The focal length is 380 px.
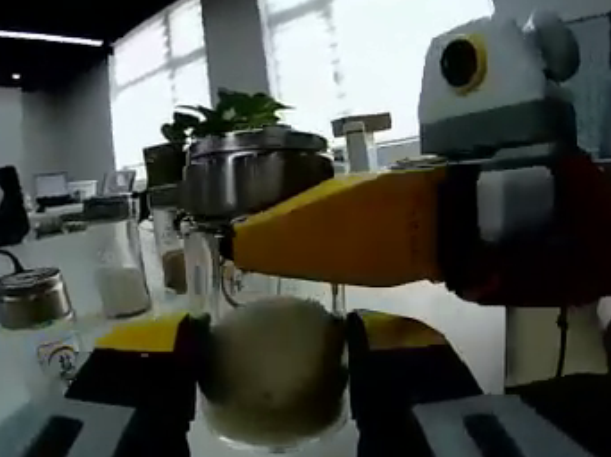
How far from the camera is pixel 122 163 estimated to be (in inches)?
154.88

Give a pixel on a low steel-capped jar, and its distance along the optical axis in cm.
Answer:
(40, 320), 14.9 cm

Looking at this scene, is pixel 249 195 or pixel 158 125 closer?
pixel 249 195

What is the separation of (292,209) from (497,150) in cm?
11.3

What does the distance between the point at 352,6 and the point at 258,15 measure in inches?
32.12

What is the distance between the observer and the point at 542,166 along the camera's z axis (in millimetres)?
95

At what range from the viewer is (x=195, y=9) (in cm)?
299.0

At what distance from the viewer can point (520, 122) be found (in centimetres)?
13.1

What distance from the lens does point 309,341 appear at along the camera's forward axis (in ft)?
0.311

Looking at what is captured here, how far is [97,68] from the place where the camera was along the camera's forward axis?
3.849m

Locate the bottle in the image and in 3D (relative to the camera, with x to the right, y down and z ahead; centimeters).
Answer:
(274, 366), at (-0.7, 3.6, 9.2)

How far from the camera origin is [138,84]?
357.6cm

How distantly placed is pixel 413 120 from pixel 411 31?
593 mm

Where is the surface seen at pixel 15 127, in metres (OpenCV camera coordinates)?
(-3.900, -1.155, 3.818)

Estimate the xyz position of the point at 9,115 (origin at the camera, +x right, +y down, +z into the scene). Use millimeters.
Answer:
(-3983, -1317, 3742)

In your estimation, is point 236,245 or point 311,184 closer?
point 236,245

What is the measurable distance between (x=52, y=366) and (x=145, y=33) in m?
4.208

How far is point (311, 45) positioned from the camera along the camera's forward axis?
2.501 m
